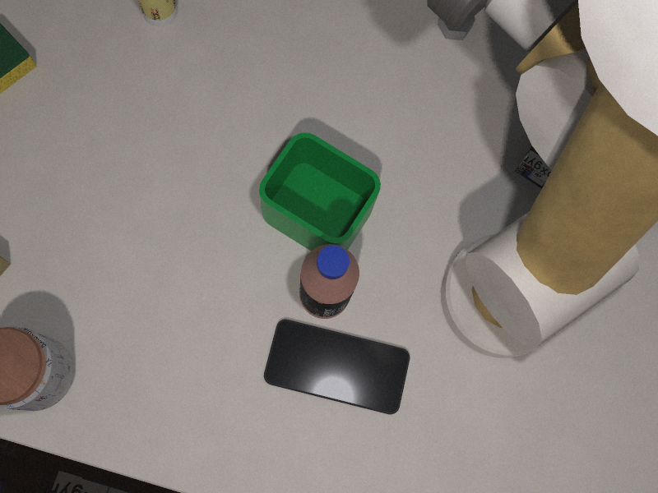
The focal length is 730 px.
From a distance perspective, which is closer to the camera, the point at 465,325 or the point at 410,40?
the point at 465,325

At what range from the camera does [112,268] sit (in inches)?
32.77

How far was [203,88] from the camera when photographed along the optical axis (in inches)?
35.15

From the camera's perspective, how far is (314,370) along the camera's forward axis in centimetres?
80.8

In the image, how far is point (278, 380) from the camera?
80.4 cm

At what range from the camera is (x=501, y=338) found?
2.630ft

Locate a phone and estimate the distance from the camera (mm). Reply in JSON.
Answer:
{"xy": [337, 366], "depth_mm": 811}

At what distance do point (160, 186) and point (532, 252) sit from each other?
0.454 metres

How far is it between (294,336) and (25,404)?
0.930ft

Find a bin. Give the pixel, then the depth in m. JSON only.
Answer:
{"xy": [317, 193], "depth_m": 0.865}

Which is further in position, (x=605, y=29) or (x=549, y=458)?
(x=549, y=458)

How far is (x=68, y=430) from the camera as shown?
2.581 feet

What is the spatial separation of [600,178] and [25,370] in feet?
1.780

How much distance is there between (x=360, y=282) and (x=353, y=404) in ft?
0.457

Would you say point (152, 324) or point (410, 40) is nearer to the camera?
point (152, 324)

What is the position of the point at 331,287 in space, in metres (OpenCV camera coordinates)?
(0.002, 0.039, 0.701)

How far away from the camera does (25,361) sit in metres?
0.699

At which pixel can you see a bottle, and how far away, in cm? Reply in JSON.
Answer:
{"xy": [327, 280], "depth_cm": 69.3}

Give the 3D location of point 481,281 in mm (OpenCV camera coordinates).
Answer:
(145, 33, 694)

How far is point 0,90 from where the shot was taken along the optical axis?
2.856 ft
